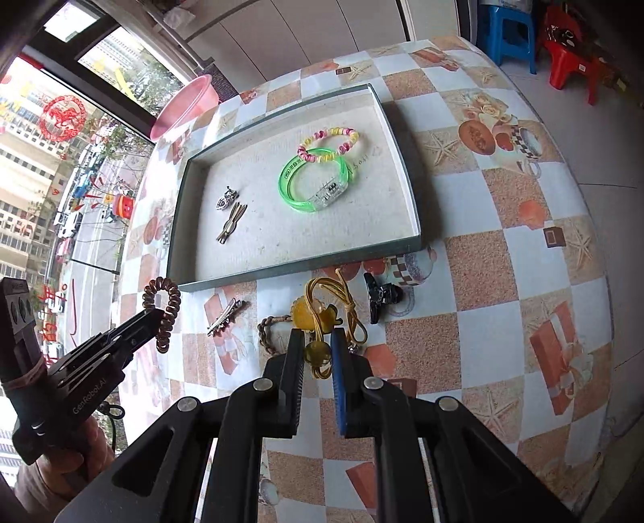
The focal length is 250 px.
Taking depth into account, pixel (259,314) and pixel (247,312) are 1.6 cm apart.
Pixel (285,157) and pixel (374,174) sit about 11.8 cm from each other.
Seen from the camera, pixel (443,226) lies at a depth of 20.0 cm.
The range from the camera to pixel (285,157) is 28.3 cm.
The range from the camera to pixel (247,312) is 25.8 cm.
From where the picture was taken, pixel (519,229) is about 16.8 cm away.
